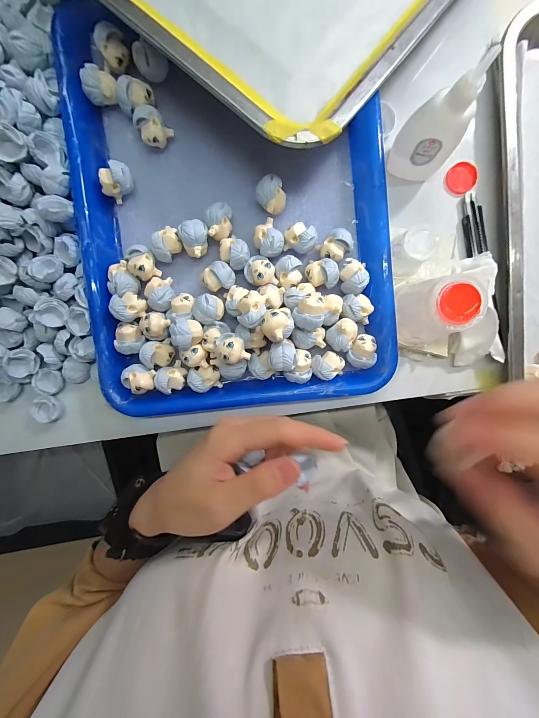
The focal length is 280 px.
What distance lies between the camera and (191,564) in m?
0.197

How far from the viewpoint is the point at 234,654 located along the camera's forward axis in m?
0.152

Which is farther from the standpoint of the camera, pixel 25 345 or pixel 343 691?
pixel 25 345

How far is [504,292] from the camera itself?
0.250m

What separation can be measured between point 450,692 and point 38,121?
1.503ft

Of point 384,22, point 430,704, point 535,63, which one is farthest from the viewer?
point 535,63

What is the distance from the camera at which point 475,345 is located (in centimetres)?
24.8

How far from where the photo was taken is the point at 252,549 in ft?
0.692

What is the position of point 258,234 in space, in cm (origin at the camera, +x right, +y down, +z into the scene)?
(-0.9, -10.3, 23.4)

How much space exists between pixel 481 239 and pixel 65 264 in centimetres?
35.7

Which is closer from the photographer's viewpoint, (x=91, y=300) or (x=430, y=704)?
(x=430, y=704)

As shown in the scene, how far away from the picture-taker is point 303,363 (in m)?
0.233

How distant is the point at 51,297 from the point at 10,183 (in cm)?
8.6

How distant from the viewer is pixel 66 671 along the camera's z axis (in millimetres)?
181

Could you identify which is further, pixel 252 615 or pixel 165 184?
pixel 165 184

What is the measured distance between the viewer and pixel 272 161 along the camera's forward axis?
246 millimetres

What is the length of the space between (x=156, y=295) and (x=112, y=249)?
0.217ft

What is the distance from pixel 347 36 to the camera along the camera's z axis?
214 millimetres

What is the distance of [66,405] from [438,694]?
0.321 meters

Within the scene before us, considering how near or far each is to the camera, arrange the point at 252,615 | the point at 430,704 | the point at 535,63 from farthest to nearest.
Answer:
1. the point at 535,63
2. the point at 252,615
3. the point at 430,704

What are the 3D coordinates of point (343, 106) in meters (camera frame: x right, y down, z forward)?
(0.051, -0.173, 0.195)

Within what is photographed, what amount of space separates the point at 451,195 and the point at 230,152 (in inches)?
7.87

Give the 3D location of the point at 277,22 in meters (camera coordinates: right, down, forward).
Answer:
(0.006, -0.248, 0.209)
